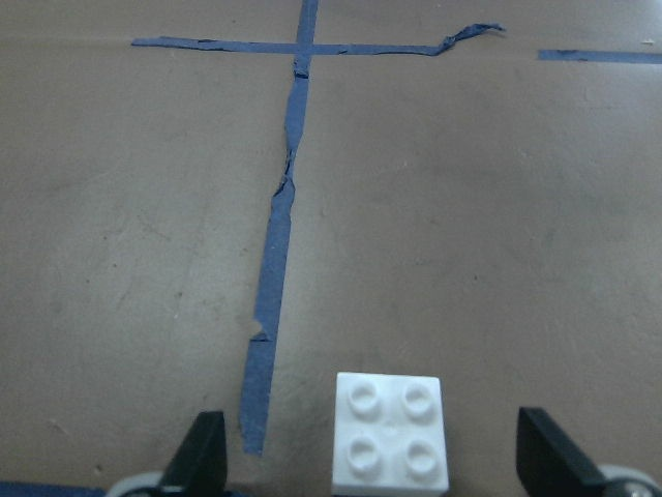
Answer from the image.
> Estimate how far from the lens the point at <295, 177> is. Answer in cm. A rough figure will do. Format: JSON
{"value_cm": 22}
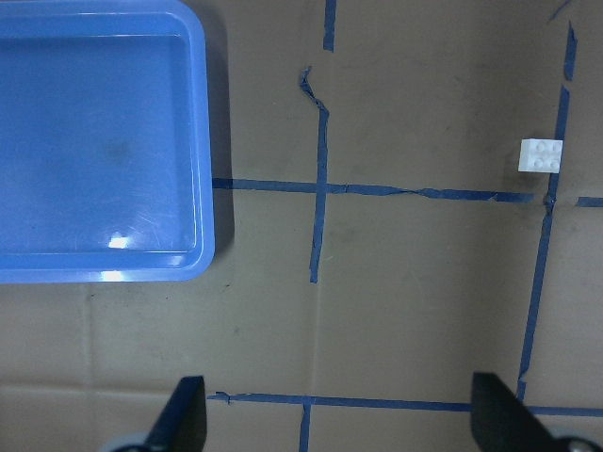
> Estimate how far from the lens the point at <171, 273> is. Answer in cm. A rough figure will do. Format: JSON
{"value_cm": 43}
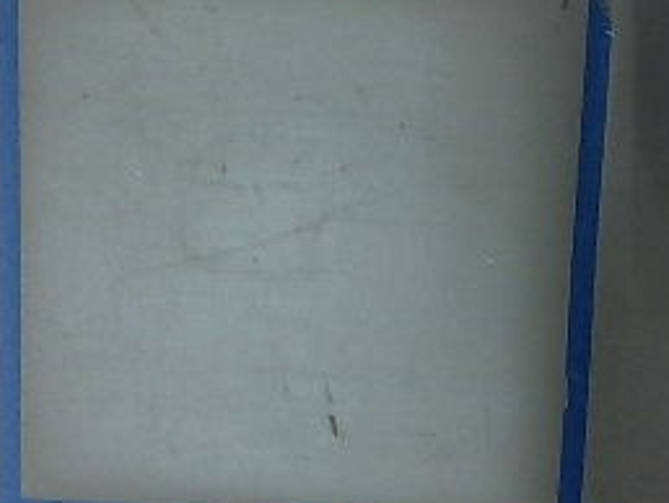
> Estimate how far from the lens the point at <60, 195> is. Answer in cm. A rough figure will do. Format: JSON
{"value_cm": 51}
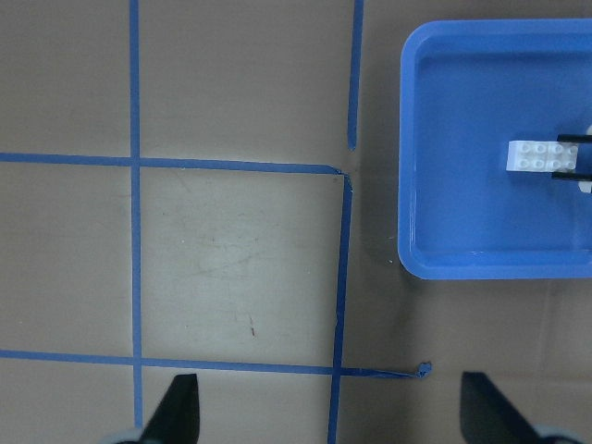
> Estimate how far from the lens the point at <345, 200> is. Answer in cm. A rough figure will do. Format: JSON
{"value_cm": 48}
